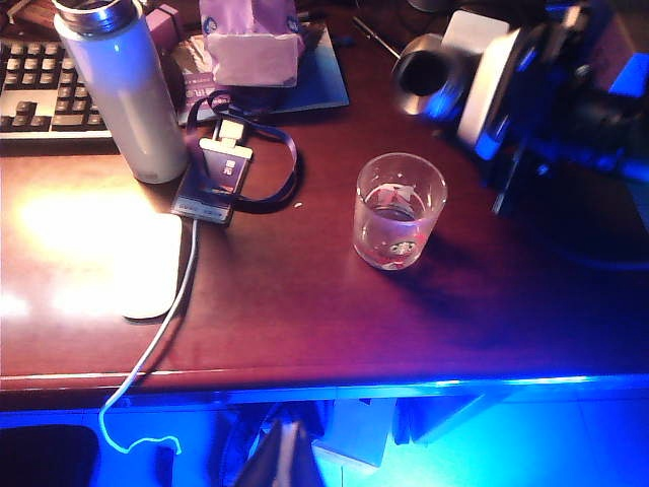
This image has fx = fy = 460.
Q: Actual length of the cup near [402, 192], please. Use centimetres. Round it. Write numbers in words.
A: Eleven centimetres.
Q: How wide does the hand have to open to take the cup near [402, 192], in centimetres? Round it. Write numbers in words.
A: Seven centimetres.
